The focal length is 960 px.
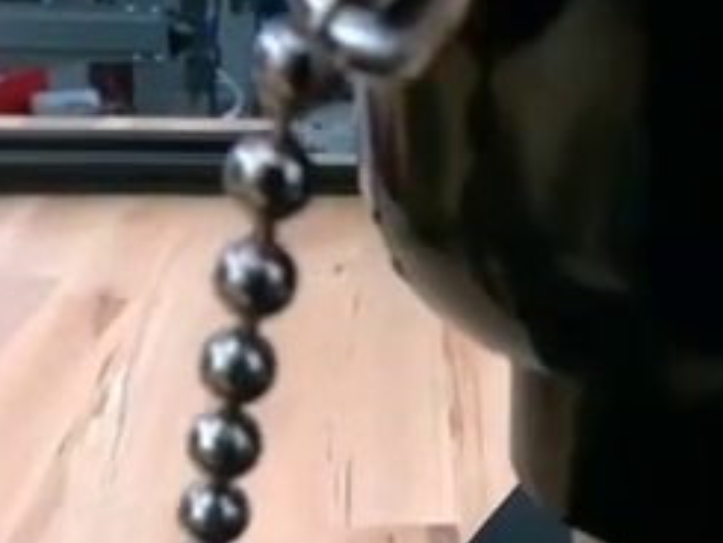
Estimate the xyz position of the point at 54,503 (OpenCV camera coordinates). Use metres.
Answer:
(-0.082, 0.063, 0.272)

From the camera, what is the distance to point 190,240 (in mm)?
445

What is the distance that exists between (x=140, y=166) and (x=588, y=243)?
1.571 ft

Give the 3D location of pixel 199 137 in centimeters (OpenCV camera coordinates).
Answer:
(-8.3, -7.0, 53.3)

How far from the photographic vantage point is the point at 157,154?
519 millimetres

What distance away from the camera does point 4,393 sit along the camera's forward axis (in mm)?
324

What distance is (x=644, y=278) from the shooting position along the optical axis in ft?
0.163

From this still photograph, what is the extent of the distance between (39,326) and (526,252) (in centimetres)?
33.7

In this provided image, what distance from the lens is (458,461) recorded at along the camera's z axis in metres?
0.289

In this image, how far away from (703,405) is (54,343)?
0.328 m

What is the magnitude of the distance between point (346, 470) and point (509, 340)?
9.30 inches

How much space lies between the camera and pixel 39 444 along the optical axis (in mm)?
299

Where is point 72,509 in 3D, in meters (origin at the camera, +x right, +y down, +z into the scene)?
(-0.077, 0.065, 0.271)

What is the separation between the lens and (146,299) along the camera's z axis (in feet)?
1.277

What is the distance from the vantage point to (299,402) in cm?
32.2

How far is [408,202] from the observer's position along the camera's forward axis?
0.187 ft

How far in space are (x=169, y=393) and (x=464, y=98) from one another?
0.286m
